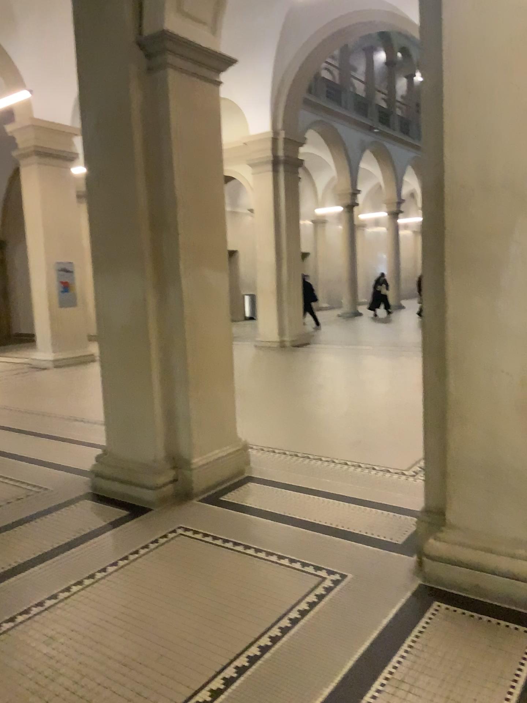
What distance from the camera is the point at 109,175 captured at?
165 inches

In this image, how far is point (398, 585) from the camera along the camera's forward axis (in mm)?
2963

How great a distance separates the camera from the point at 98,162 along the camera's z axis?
165 inches

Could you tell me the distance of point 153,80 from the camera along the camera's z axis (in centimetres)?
397

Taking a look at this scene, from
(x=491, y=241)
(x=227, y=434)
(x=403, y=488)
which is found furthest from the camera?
(x=227, y=434)

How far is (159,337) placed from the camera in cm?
418

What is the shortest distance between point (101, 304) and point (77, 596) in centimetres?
216

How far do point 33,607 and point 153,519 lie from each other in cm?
109

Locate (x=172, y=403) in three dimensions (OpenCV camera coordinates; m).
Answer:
(-0.64, 0.43, 4.21)

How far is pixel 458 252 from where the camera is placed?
2.85 meters

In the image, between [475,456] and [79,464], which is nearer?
[475,456]

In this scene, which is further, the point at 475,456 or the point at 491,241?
the point at 475,456

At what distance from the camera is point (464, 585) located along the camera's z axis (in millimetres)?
2863

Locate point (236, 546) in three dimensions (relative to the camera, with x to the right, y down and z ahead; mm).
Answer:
(-154, 1188, 3430)

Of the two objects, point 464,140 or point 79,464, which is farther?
point 79,464

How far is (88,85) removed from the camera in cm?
418

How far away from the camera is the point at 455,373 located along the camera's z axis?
2.92m

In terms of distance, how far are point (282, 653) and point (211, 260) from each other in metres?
2.70

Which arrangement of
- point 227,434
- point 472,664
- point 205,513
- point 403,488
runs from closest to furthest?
1. point 472,664
2. point 205,513
3. point 403,488
4. point 227,434

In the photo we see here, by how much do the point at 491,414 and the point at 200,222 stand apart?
2.43m

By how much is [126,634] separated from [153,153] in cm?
297

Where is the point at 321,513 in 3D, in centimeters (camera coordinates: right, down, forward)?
(39, 113, 389)

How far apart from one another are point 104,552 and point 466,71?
3.18 metres
